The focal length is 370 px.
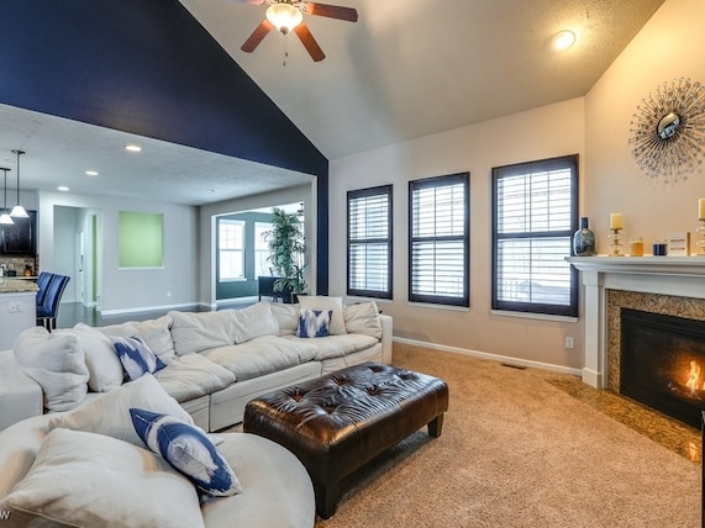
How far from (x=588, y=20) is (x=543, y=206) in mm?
1771

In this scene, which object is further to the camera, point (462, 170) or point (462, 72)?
point (462, 170)

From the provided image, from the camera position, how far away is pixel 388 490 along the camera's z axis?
207cm

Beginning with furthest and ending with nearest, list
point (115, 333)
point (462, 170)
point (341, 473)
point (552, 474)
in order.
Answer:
point (462, 170)
point (115, 333)
point (552, 474)
point (341, 473)

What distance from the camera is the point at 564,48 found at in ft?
11.9

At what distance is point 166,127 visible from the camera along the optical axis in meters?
4.08

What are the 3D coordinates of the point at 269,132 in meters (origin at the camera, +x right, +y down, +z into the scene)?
(-1.19, -1.88, 5.27)

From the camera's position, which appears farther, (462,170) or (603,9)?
(462,170)

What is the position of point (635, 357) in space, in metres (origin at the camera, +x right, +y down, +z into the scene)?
(2.55, 0.84, 3.48)

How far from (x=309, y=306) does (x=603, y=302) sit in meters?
2.99

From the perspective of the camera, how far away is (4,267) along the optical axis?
6839 millimetres

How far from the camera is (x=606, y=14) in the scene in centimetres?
333

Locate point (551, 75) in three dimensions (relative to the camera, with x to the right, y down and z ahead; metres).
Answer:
(2.04, -1.94, 3.92)

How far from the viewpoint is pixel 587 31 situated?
348cm

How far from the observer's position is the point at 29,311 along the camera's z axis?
4184 millimetres

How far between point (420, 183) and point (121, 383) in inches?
169

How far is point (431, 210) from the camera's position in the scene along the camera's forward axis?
5243 mm

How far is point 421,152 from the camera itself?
5.30m

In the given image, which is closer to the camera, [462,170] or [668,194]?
[668,194]

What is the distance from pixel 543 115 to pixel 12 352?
5.28 metres

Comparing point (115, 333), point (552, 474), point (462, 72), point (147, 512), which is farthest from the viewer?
point (462, 72)

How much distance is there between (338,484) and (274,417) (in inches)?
18.9

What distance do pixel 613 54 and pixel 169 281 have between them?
8.87 meters
